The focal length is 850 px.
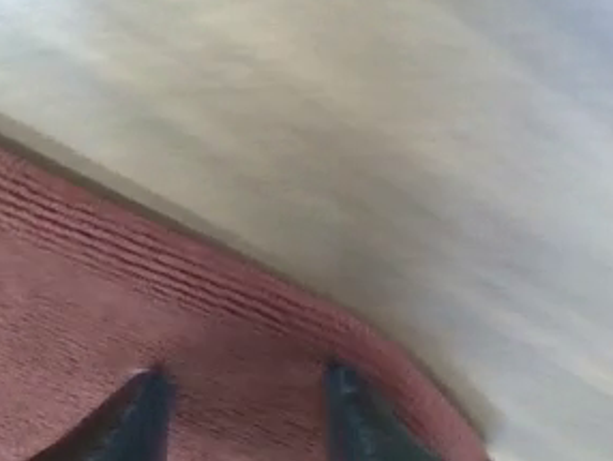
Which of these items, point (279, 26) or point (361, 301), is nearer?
point (279, 26)

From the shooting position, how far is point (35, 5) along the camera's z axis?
0.400ft

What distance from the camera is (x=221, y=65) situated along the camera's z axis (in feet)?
0.41

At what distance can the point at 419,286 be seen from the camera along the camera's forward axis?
146mm

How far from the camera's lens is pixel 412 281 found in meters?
0.14

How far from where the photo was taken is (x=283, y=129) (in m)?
0.13

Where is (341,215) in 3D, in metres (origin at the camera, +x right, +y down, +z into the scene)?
(0.006, -0.002, 0.139)

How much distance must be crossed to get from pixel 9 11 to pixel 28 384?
0.232 feet

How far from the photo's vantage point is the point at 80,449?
102 mm

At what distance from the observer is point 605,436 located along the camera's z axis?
0.16 m

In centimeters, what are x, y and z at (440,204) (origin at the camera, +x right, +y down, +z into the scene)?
(2.1, -0.4, 13.8)

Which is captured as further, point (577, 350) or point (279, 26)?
point (577, 350)

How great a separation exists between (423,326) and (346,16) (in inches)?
2.25

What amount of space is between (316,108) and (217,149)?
0.66 inches

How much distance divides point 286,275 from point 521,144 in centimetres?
4.4

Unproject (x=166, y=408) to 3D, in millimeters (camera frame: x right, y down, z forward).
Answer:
(-26, 32, 152)

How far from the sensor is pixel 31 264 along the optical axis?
0.14 meters

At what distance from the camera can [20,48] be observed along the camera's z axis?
12.6 centimetres

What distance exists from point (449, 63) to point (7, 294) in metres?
0.09

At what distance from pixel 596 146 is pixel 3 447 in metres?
0.12

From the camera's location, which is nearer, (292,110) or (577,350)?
(292,110)
